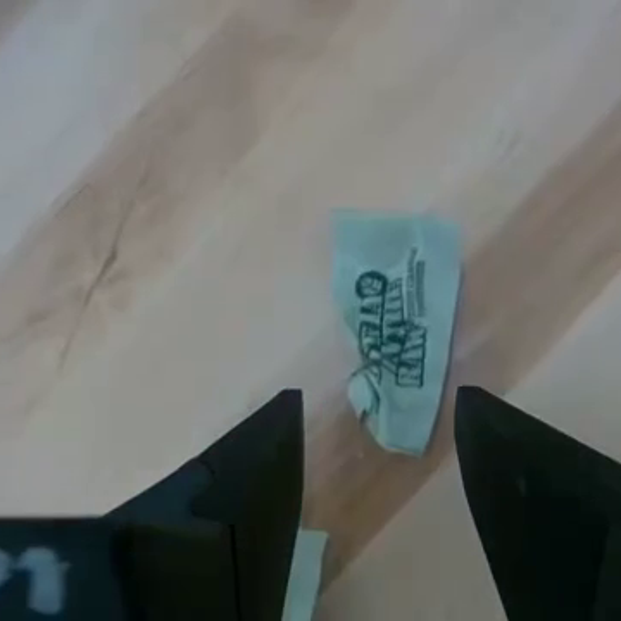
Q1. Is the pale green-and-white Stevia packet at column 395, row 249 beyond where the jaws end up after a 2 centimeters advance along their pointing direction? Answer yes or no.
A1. yes

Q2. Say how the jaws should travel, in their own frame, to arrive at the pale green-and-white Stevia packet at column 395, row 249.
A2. right 0.5 centimeters, up 2.4 centimeters, forward 3.9 centimeters

